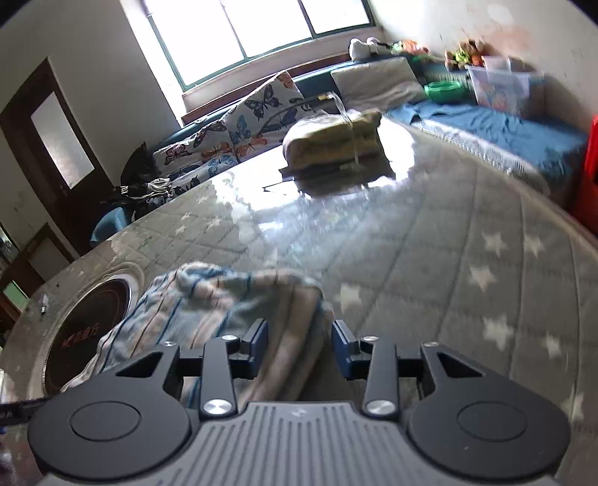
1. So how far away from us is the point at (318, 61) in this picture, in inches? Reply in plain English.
The camera is separated from the point at (318, 61) by 75.2in.
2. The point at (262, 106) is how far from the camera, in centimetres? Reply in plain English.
The point at (262, 106) appears at a camera distance of 164.4cm.
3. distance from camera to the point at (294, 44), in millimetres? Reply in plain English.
In camera coordinates, the point at (294, 44) has a depth of 2126mm.
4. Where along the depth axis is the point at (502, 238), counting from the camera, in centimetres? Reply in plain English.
Relative to the camera, the point at (502, 238) sits at a depth of 18.1cm.
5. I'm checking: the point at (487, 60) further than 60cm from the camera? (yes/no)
Yes.
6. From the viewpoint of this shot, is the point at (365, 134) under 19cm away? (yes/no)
No.
